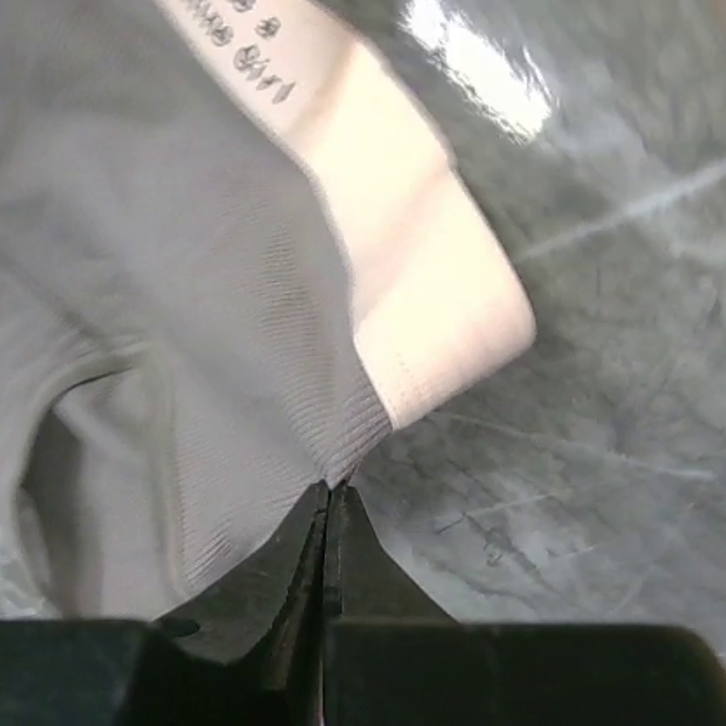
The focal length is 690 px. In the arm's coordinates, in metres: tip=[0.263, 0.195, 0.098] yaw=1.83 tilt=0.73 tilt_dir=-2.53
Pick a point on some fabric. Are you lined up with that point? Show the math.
Fabric: pixel (110, 288)
Where the gripper would land if lowered straight down: (419, 421)
Gap right in the picture ~ -0.110 m
Gap up in the picture ~ 0.044 m
Picture right, in the arm's axes = (cos(yaw), sin(yaw)) = (cos(1.83), sin(1.83)) = (-0.256, 0.967)
Picture up, in the arm's axes = (-sin(yaw), cos(yaw)) = (-0.967, -0.256)
Move = gap right * picture right + gap up * picture up = -0.110 * (-0.256, 0.967) + 0.044 * (-0.967, -0.256) = (-0.014, -0.118) m
Target = tip + move = (0.263, 0.195) + (-0.014, -0.118) = (0.249, 0.077) m
Length of the move = sqrt((-0.014)**2 + (-0.118)**2) = 0.119 m
Lined up (within 0.02 m)? 0.119 >= 0.02, so no
